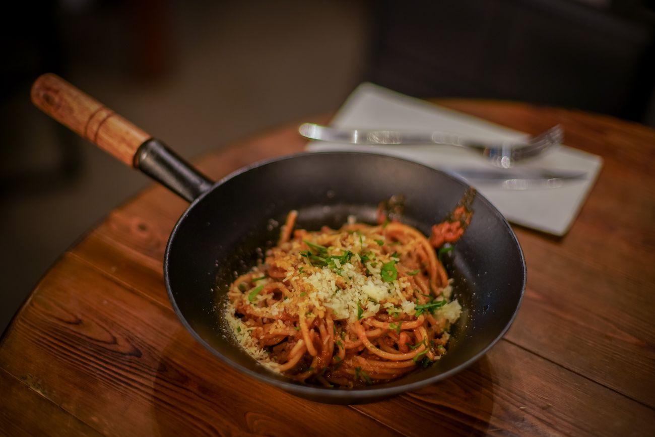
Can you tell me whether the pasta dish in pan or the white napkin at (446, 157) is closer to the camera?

pasta dish in pan

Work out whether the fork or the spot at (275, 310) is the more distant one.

fork

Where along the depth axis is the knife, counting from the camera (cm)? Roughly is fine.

70

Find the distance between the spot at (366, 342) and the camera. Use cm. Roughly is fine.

52

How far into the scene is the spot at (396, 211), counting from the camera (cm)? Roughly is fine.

61

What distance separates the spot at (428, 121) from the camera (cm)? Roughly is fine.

76

